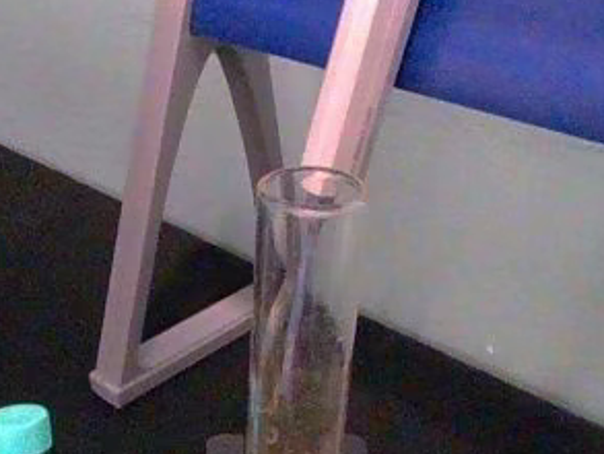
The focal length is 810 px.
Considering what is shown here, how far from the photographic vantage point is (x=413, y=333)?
53.7cm

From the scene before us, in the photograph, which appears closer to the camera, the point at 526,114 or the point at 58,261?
the point at 526,114

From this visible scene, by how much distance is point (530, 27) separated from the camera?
29.5cm

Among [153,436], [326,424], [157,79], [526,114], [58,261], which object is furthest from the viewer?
[58,261]

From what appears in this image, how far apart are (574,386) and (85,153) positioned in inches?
17.68

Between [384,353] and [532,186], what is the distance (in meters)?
0.140

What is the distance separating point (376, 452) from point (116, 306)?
6.31 inches

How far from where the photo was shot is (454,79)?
0.314 meters

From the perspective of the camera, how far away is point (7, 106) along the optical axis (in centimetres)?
77.1

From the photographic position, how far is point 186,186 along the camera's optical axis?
63.7cm

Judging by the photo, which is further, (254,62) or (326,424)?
(254,62)

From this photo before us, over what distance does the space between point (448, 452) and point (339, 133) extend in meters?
0.209

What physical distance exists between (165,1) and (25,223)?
1.018ft

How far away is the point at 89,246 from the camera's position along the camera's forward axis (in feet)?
2.011

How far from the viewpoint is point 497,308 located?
492 mm

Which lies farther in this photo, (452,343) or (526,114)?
(452,343)

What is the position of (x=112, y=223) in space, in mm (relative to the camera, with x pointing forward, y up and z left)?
(651, 3, 154)

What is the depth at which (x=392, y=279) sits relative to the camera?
53.3 centimetres

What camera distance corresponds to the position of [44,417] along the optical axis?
259 millimetres

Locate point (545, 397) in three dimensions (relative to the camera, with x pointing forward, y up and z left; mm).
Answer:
(491, -100, -143)

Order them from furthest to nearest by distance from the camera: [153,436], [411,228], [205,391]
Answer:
[411,228] → [205,391] → [153,436]

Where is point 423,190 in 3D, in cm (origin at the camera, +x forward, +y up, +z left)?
(49.7, 2.2, -7.3)

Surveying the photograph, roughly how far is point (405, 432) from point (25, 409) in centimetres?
24.3
